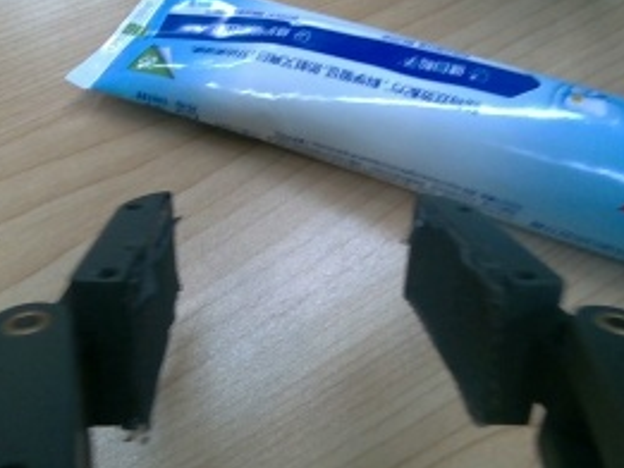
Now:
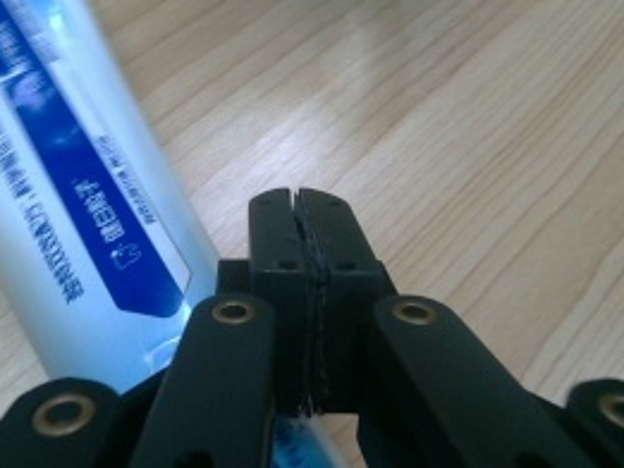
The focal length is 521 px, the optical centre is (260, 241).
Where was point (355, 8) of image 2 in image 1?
[564, 18]
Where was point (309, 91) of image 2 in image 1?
hidden
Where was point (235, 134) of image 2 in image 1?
hidden
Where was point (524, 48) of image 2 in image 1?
out of view
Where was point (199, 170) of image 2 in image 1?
hidden
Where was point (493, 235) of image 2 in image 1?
out of view
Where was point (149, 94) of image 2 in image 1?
hidden
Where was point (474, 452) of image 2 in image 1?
on the gripper
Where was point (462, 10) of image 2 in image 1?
out of view
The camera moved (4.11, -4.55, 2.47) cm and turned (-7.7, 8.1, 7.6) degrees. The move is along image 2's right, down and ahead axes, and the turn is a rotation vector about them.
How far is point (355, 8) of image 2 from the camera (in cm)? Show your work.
Match in image 1: (564, 18)
Lens distortion: small
With the camera's turn undone = (564, 18) rotated by (7.7, -8.1, -7.6) degrees = (454, -86)
Parallax in x = 454 - 355 = 99 px
Pixels from centre = 454 - 260 = 194 px
Depth = (focal length · move right - pixels from centre · move ahead) / parallax = (521 · 4.11 - 194 · 2.47) / 99 = (2141.31 - 479.18) / 99 = 1662.13 / 99 = 16.8 cm
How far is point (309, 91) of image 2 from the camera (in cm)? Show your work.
Match in image 1: hidden, so can't triangulate
Depth ≈ 14.8 cm
